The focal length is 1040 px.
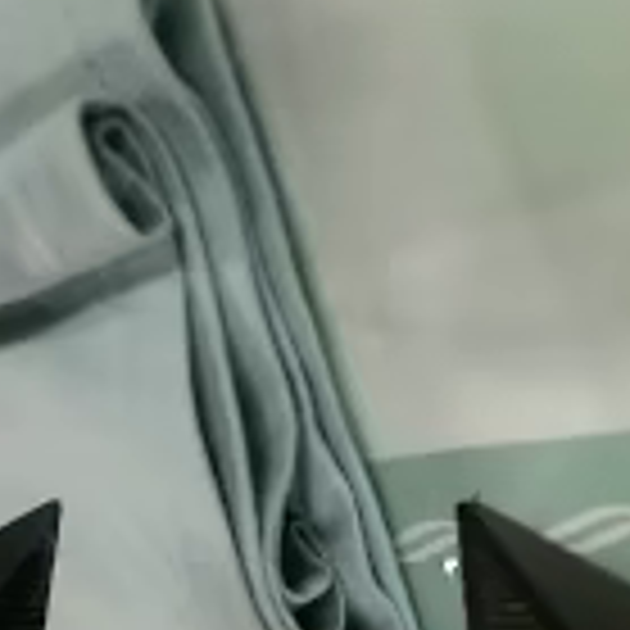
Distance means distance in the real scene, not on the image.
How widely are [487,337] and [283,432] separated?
0.055 metres

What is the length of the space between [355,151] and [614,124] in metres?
0.046

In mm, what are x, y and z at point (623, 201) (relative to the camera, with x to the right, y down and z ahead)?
(49, -18, 169)

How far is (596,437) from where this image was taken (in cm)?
19.4

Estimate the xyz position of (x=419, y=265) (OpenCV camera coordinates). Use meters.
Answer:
(0.019, -0.009, 0.195)

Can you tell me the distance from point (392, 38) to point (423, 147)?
1.9 cm

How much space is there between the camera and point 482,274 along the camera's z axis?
0.189m

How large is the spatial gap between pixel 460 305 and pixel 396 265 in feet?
0.046

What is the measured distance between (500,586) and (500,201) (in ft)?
0.213

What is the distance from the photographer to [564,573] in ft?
0.528

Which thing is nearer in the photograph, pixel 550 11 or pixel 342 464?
pixel 550 11

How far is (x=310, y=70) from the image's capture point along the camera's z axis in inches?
7.30

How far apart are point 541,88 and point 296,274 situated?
65mm

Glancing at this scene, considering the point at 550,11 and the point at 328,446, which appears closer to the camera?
the point at 550,11

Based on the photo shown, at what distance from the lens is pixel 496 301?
0.191 m

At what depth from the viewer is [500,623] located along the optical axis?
0.176 meters

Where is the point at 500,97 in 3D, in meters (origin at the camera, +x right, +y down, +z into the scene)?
(0.030, -0.035, 0.171)

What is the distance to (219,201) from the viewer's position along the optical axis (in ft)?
0.683

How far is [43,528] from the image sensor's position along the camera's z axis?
17.8 cm

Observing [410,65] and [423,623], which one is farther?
[423,623]

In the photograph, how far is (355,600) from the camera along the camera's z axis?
0.247 m
